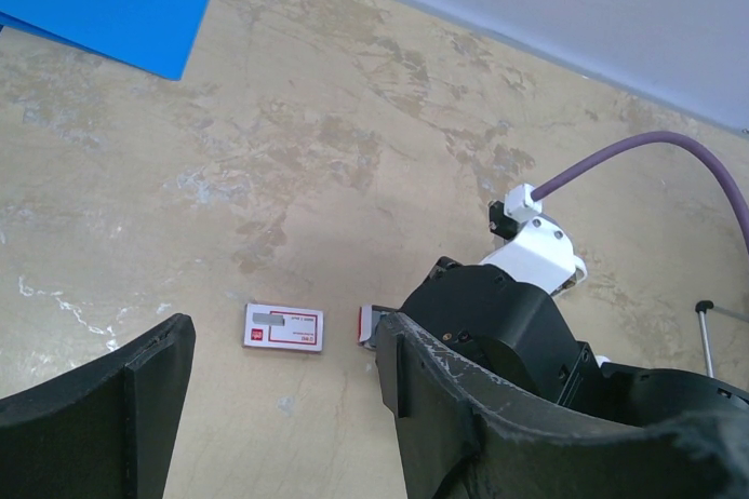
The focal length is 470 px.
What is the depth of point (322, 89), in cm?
52.5
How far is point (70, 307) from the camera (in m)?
0.375
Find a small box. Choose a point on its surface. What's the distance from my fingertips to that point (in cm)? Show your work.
Where the fingertips would meet: at (291, 325), depth ≈ 14.8 cm
Small box: at (281, 327), depth ≈ 40.3 cm
Ahead = object depth - fingertip depth = 40.3 - 14.8 = 25.5 cm
Right of the fingertips ≈ -2.2 cm
Down from the fingertips ≈ 4.5 cm
Distance = √(ahead² + right² + down²) = √(25.5² + (-2.2)² + 4.5²) = 26.0 cm
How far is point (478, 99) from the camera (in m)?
0.590
